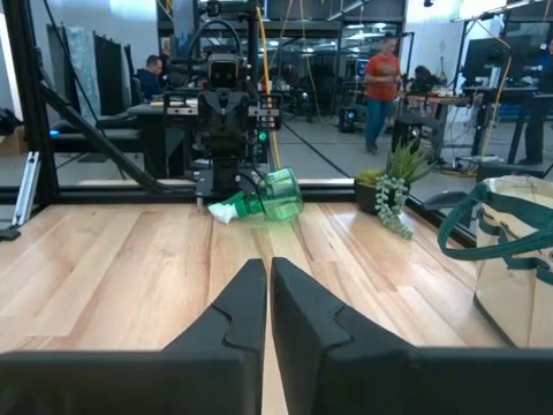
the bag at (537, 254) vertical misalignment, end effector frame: 8.0cm down
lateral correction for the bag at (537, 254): 23.1cm right
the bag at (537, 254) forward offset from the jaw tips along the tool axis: 16.6cm
